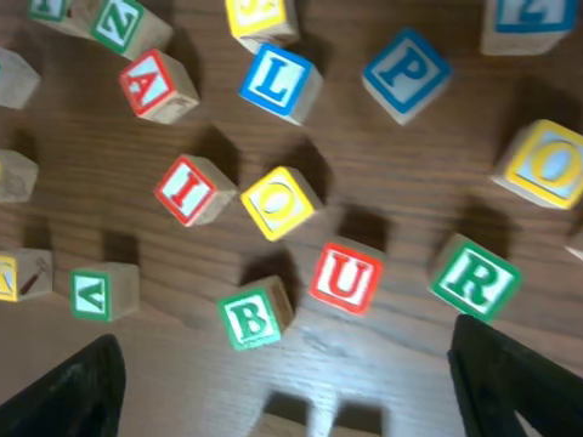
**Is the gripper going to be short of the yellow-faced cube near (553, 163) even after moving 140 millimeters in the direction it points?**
nope

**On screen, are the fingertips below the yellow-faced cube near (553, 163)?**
yep

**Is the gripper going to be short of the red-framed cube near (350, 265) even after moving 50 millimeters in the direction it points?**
yep

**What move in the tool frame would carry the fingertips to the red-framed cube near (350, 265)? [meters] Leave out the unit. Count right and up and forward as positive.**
(0.04, -0.03, 0.10)

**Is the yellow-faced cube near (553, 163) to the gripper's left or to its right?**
right

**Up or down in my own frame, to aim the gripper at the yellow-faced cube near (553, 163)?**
up

